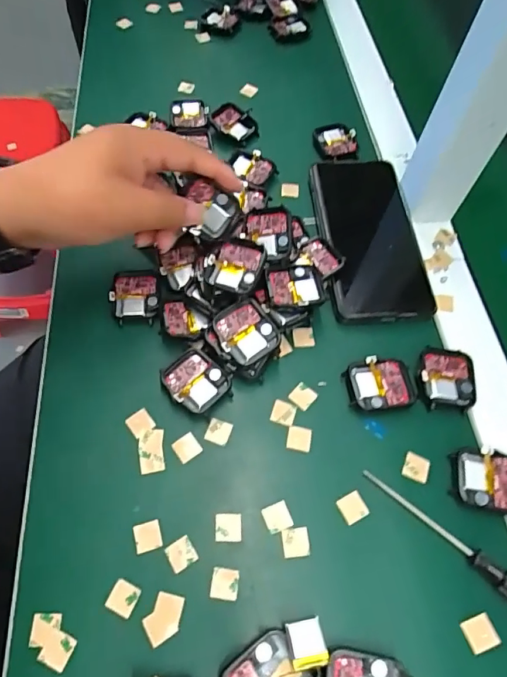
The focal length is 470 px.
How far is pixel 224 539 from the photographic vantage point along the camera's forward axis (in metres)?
0.292

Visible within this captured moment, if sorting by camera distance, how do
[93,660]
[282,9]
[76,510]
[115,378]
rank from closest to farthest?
1. [93,660]
2. [76,510]
3. [115,378]
4. [282,9]

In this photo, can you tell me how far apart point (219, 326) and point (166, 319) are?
46mm

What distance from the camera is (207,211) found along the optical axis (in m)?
0.338

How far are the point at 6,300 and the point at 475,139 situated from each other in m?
0.957

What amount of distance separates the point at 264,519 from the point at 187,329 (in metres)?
0.139

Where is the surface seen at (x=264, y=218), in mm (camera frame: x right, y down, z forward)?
(9, -93, 359)

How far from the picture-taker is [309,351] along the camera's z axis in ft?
1.168

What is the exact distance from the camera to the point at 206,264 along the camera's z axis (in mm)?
338

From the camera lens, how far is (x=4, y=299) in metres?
0.995

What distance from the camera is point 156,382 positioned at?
332 mm

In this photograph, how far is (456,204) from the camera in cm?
40.0

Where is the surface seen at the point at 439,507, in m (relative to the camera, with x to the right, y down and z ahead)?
(0.116, 0.105, 0.308)

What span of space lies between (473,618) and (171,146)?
1.088 feet

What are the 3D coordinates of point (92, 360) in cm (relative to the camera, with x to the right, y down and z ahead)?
(-11.7, 1.5, 33.7)

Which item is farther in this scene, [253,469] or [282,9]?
[282,9]

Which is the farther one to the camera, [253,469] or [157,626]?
[253,469]

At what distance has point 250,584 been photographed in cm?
28.1

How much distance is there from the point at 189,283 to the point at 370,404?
0.515ft

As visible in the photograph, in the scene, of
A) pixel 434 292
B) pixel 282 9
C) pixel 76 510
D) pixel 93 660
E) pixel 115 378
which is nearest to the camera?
pixel 93 660

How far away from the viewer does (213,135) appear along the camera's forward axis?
1.499 ft

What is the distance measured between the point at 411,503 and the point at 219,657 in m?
0.144

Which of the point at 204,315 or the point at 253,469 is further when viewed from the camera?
the point at 204,315
